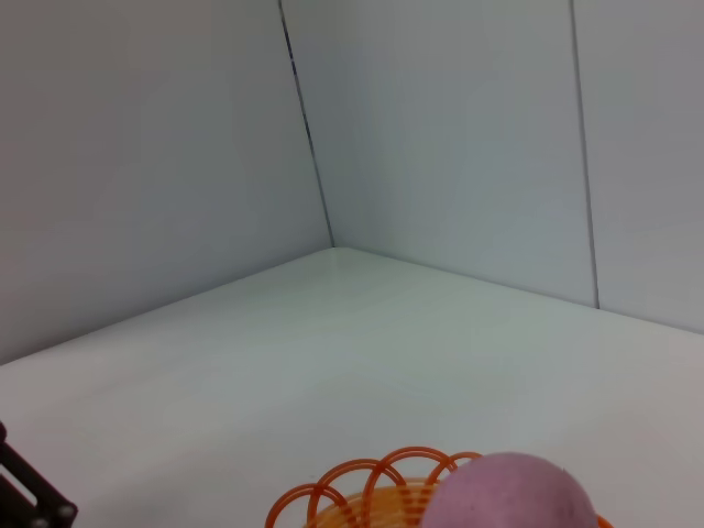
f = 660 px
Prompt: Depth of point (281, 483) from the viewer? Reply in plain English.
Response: Estimated at 0.382 meters.

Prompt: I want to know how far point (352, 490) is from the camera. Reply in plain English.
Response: That's 0.354 meters.

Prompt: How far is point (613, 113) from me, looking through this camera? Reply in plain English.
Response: Close to 0.451 meters.

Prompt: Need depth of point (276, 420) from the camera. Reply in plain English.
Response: The camera is 0.452 meters from point (276, 420).

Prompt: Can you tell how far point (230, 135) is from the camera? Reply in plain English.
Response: Roughly 0.770 meters from the viewpoint.

